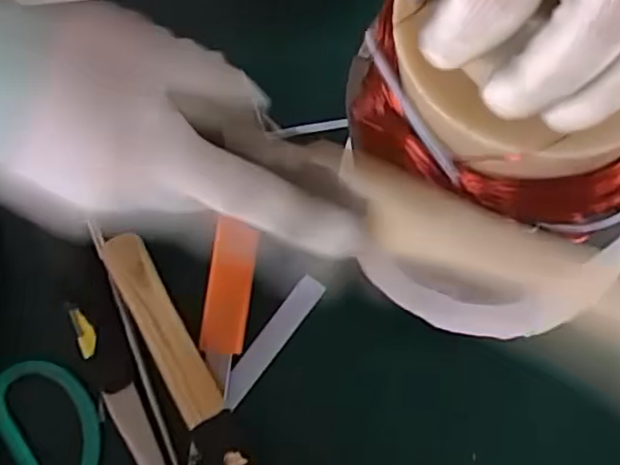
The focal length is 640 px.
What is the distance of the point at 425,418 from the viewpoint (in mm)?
397

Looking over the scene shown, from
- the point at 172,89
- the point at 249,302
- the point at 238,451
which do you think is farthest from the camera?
the point at 249,302

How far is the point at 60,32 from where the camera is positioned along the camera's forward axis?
237mm

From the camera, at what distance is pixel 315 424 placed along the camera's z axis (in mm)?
406

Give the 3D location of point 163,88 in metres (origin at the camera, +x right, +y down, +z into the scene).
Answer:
(-0.054, -0.056, 0.256)

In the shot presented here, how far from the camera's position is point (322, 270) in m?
0.42

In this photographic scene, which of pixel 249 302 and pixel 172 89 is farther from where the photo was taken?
pixel 249 302

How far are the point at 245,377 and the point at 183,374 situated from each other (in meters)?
0.04

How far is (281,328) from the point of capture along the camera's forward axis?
41.3cm

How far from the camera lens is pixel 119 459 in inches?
16.22

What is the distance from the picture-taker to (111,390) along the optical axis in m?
0.41

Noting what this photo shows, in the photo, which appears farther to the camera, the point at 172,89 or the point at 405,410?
the point at 405,410

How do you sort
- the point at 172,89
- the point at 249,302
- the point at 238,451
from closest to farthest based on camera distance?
the point at 172,89
the point at 238,451
the point at 249,302

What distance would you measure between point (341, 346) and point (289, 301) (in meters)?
0.04

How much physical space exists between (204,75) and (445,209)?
114 millimetres

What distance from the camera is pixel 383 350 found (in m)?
0.41

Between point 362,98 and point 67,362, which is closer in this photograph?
point 362,98

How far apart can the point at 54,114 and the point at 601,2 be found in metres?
0.18

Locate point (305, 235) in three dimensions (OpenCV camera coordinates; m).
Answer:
(0.000, 0.000, 0.239)

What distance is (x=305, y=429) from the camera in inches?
15.97

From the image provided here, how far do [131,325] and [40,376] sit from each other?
0.06m

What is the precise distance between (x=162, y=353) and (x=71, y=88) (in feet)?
0.67

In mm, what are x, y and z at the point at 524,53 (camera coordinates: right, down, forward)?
(63, -52, 175)
